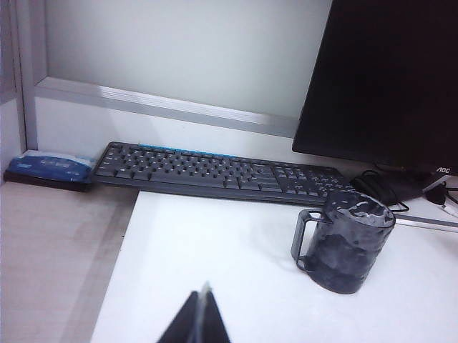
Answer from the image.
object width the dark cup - 9.7cm
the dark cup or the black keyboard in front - The dark cup
